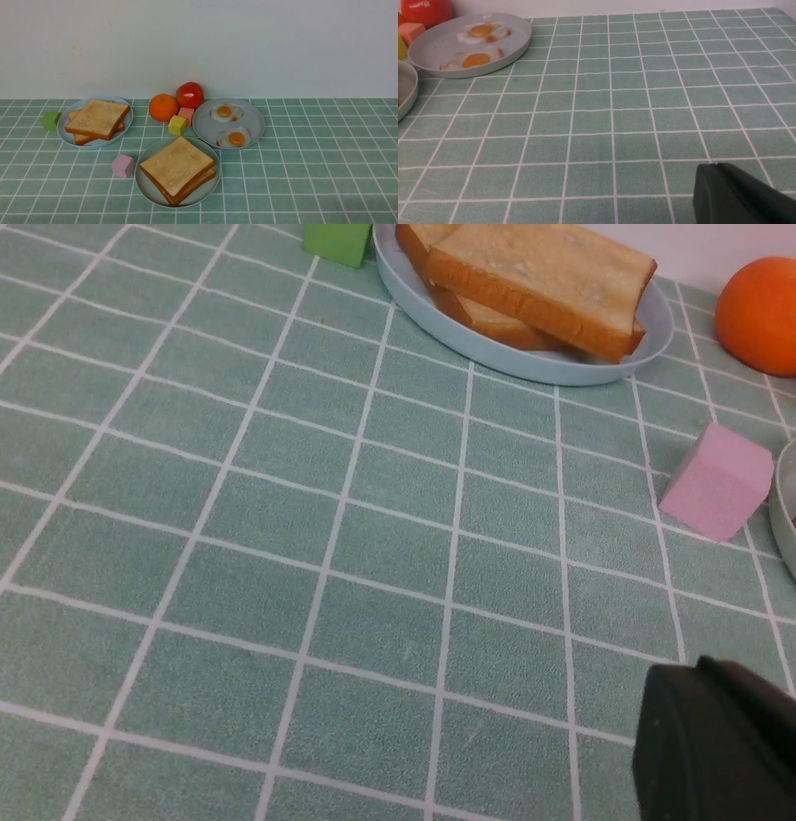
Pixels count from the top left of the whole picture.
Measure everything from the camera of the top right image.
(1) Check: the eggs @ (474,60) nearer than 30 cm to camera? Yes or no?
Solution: no
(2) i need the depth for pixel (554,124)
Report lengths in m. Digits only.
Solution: 0.33
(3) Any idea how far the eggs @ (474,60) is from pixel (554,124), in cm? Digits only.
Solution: 19
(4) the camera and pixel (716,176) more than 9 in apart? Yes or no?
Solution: no
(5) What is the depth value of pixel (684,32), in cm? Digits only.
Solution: 47
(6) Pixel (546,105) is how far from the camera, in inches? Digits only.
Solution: 14
